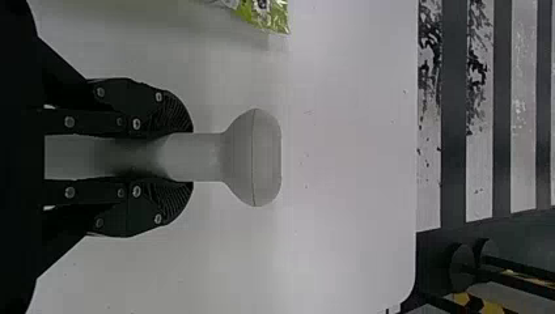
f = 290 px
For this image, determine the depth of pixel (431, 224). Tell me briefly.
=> From the lens, pixel (431, 224) is about 175.5 cm away.
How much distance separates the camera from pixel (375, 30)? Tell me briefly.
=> Measured from the camera, pixel (375, 30) is 39.6 cm away.
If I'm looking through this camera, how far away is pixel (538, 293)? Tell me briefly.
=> The distance from the camera to pixel (538, 293) is 153.9 cm.
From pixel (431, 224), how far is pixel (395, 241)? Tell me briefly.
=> The segment joining pixel (431, 224) and pixel (395, 241) has a length of 156.6 cm.
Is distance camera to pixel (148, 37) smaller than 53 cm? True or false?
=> true
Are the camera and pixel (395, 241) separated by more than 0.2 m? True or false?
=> true
